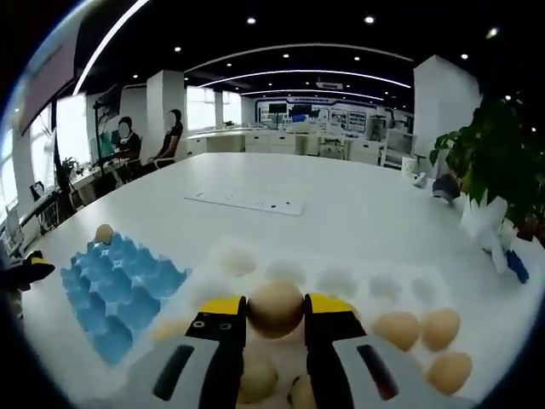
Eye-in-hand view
i need the depth for the surface at (139, 110)
A) 328 centimetres
B) 673 centimetres
A

How far off is the surface at (369, 104) from whoever took this picture?
A) 740 centimetres
B) 1082 centimetres
C) 506 centimetres
D) 346 centimetres
C

Not the pixel distance, the real one: how far is the surface at (200, 109) from the surface at (139, 110)?
A) 131 centimetres
B) 368 centimetres
C) 220 centimetres
C

Between the surface at (369, 104) and the surface at (328, 305), how far is it?
A) 480 centimetres
B) 319 centimetres
C) 721 centimetres
C

Check which of the surface at (328, 305) and the surface at (387, 106) is farther from the camera.
A) the surface at (328, 305)
B) the surface at (387, 106)
B

The surface at (367, 100) is how far from the camera?
A) 1020 centimetres
B) 501 centimetres
B

What's the depth to the surface at (226, 306)?
A) 8 centimetres
B) 5 centimetres
C) 28 centimetres
D) 15 centimetres
A

How far is the surface at (367, 100) to the surface at (226, 306)?
A) 724 centimetres
B) 1540 centimetres
A

